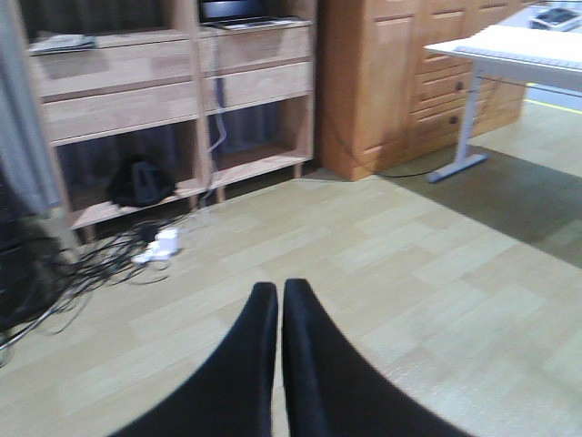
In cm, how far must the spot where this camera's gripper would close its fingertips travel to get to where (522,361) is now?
140.9

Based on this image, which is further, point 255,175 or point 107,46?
point 255,175

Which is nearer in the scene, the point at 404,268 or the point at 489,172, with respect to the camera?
the point at 404,268

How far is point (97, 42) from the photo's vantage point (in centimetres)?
156.6

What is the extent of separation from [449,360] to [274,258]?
28.69 inches

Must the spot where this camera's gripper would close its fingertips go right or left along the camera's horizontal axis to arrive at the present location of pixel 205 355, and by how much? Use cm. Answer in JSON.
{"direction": "left", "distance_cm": 22.4}

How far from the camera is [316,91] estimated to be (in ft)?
7.68

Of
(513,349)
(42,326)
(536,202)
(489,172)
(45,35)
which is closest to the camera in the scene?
(513,349)

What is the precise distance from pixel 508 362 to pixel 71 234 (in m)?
1.67

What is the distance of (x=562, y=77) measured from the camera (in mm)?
1618

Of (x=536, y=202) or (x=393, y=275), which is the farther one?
(x=536, y=202)

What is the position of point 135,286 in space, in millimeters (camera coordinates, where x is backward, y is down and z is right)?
(-1638, 315, -526)

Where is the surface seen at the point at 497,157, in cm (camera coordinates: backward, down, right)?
(-254.3, -23.8, 121.5)

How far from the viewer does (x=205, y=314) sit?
1.50m

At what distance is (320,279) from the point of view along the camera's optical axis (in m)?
1.64

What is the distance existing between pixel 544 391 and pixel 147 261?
136.2 cm

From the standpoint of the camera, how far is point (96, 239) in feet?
6.19

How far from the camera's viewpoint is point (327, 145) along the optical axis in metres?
2.40

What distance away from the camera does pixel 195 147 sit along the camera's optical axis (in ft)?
6.57

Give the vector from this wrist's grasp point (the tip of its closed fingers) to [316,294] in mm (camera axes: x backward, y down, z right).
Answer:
(-1453, 302, 125)

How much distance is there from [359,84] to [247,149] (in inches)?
27.03

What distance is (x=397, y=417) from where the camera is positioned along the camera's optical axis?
0.201 ft

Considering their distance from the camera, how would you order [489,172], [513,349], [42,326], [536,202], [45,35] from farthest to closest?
[489,172]
[536,202]
[45,35]
[42,326]
[513,349]

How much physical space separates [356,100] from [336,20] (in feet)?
1.22

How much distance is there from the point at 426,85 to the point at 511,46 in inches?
23.93

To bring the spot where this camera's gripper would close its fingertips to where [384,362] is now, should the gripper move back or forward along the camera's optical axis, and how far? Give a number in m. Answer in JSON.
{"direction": "forward", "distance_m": 1.182}

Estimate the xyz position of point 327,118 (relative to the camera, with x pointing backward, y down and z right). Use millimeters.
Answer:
(-2334, -418, 242)
